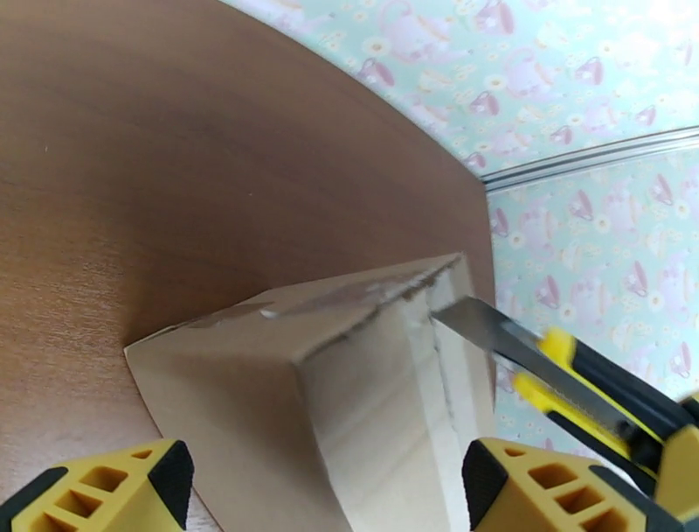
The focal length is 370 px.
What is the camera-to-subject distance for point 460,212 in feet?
1.879

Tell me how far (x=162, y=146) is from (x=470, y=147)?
22.65 inches

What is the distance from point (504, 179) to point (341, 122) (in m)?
0.489

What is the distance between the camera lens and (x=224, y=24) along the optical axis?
11.24 inches

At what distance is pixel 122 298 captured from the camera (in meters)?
0.209

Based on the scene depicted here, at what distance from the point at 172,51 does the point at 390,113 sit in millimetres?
308

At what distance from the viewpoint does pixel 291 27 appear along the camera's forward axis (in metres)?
0.373

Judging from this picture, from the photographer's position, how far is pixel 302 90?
13.81 inches

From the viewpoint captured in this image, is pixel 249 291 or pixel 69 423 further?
pixel 249 291

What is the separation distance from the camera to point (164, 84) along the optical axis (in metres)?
0.241

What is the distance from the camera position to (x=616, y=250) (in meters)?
0.537

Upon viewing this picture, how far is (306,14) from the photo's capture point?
35.3 centimetres

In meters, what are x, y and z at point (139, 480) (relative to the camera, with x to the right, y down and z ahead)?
(-0.042, 0.045, 0.063)

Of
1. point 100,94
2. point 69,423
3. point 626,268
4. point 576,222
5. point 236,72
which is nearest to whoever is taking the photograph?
point 69,423

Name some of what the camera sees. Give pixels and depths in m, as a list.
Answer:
- yellow-and-black utility knife [602, 395]: 0.096 m

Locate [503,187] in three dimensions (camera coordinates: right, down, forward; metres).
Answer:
(0.378, -0.192, 0.724)

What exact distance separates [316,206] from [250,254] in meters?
0.089

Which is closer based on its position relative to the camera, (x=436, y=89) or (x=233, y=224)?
(x=233, y=224)
